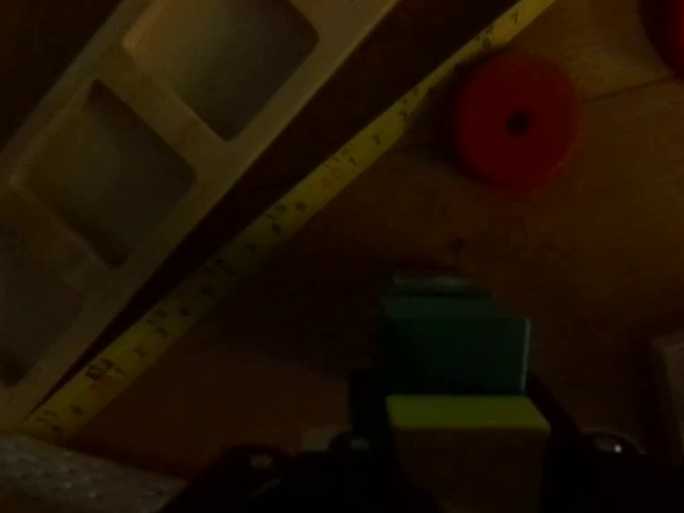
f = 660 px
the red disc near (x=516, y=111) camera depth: 7 in
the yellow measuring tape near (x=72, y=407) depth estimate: 9 in
